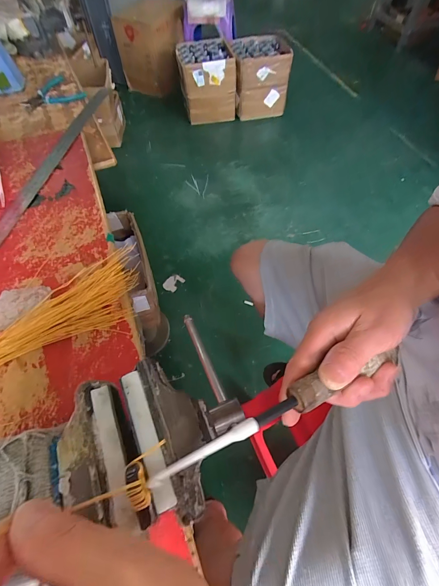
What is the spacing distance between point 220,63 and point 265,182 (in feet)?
2.587

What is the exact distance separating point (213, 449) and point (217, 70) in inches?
84.49

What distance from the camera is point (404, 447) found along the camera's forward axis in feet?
1.099

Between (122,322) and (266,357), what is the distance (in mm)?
841

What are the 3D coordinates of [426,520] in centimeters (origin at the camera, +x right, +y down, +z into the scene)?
(21.8, 23.8, 30.0)

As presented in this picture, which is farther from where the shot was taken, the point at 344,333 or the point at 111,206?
the point at 111,206

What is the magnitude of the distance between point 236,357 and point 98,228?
790 millimetres

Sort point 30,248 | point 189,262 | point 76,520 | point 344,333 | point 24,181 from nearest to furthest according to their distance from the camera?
point 76,520
point 344,333
point 30,248
point 24,181
point 189,262

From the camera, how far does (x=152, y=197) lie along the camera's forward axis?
5.322 feet

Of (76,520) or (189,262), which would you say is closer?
(76,520)

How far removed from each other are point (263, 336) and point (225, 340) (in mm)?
153

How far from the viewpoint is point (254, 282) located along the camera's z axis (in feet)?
2.154

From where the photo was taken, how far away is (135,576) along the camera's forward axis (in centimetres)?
10.5

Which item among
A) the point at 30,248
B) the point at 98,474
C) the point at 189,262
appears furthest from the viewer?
the point at 189,262

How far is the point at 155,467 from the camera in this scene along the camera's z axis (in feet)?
0.547

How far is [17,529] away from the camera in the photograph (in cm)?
12.0

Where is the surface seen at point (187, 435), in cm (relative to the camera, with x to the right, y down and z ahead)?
(-2.0, 9.0, 18.3)

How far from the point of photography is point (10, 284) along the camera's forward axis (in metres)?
0.389

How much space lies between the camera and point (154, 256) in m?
1.369

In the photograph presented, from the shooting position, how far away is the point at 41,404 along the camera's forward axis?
0.308 m

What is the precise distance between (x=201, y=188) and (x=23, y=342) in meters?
1.429

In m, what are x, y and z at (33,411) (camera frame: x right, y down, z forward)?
(-0.194, 0.124, 0.305)

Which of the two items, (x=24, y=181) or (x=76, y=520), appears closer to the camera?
(x=76, y=520)
